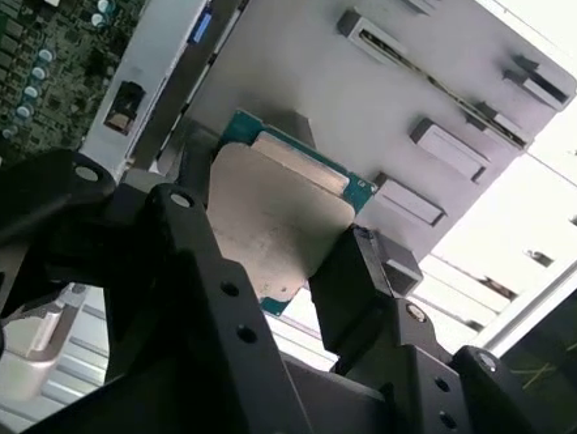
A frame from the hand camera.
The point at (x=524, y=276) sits forty-four centimetres from the camera.
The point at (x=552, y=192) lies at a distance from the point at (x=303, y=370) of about thirty-eight centimetres.
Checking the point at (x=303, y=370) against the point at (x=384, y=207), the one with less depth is the point at (x=303, y=370).
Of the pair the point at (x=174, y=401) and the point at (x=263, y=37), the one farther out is the point at (x=263, y=37).
